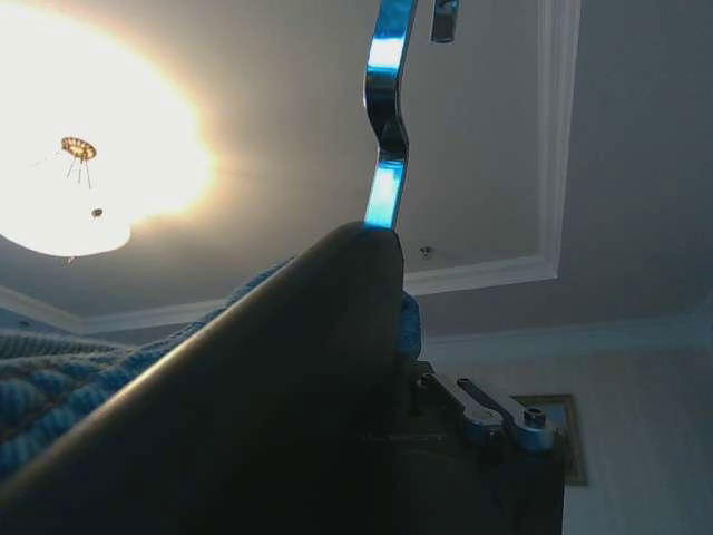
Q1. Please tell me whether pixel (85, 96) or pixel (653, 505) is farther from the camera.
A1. pixel (653, 505)

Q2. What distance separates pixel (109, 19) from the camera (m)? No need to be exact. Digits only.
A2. 1.9

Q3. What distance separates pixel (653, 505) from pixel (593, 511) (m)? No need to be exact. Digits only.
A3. 0.5

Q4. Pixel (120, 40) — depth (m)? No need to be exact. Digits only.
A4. 2.0

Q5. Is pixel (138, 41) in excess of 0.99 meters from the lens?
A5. Yes

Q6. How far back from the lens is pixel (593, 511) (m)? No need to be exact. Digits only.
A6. 3.8

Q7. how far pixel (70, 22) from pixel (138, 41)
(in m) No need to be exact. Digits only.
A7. 0.3

